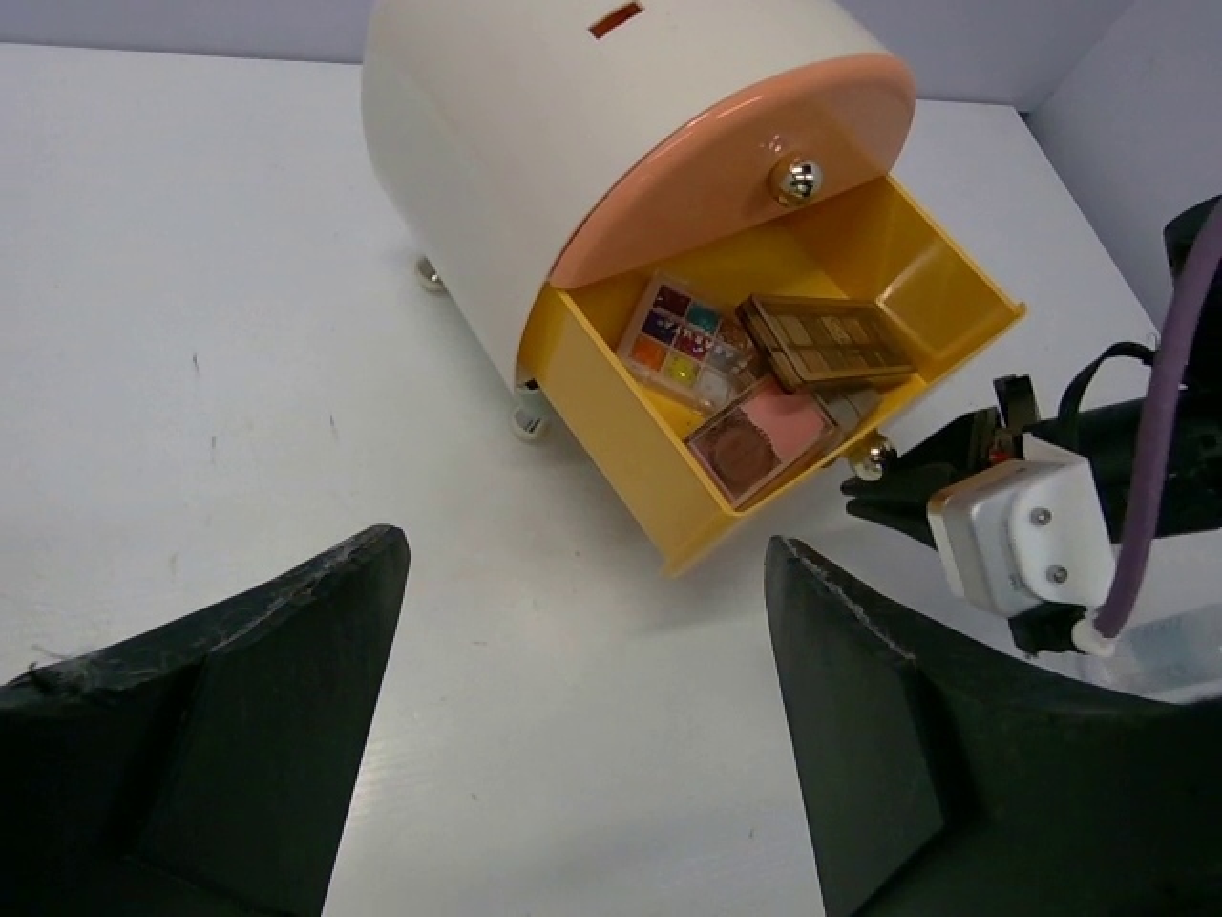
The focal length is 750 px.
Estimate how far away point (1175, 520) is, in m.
0.283
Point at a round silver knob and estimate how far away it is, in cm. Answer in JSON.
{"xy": [795, 180], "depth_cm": 31.4}
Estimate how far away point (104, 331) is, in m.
0.425
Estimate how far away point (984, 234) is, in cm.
68.6
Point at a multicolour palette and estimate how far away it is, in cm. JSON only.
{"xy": [684, 348], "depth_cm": 39.4}
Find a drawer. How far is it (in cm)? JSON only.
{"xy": [863, 243], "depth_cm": 42.7}
